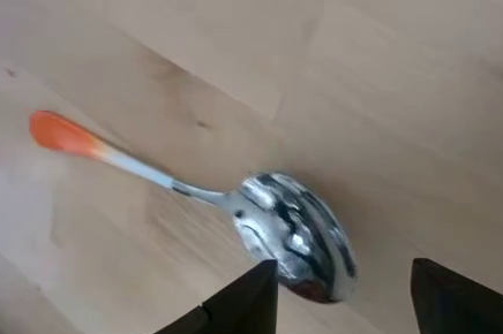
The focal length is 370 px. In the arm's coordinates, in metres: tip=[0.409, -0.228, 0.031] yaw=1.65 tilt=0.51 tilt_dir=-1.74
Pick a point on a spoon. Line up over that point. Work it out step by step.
Spoon: at (291, 232)
Going straight down, the gripper lands at: (377, 242)
Offset right in the image ≈ -0.025 m
Offset up in the image ≈ 0.006 m
Image right, in the arm's axes = (cos(yaw), sin(yaw)) = (cos(1.65), sin(1.65)) = (-0.079, 0.997)
Image up, in the arm's axes = (-sin(yaw), cos(yaw)) = (-0.997, -0.079)
Move = offset right × image right + offset up × image up = -0.025 × (-0.079, 0.997) + 0.006 × (-0.997, -0.079) = (-0.004, -0.025) m
Target = tip + move = (0.409, -0.228) + (-0.004, -0.025) = (0.405, -0.253) m
Distance to move = √((-0.004)² + (-0.025)²) = 0.025 m
Already lined up (within 0.02 m)? 0.025 ≥ 0.02, so no
